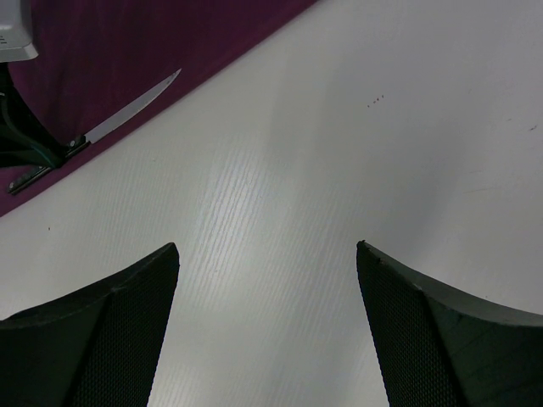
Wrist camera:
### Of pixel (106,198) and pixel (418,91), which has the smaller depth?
pixel (418,91)

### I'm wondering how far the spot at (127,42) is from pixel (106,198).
14.9 centimeters

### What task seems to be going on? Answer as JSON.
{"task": "unclear", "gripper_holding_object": false, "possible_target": "knife"}

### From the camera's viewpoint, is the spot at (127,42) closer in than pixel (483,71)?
no

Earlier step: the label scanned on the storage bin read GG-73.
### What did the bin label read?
It read GG-73.

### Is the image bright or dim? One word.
Dim

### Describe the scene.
Two dark gripper fingers reach in from the bottom corners over a pale, faintly grained surface. At the upper left, a knife with a dark handle lies on a dark maroon cloth or mat, next to a dark object and a grey-white item cut off by the edge. The rest of the surface is mostly bare, with a few small dark marks.

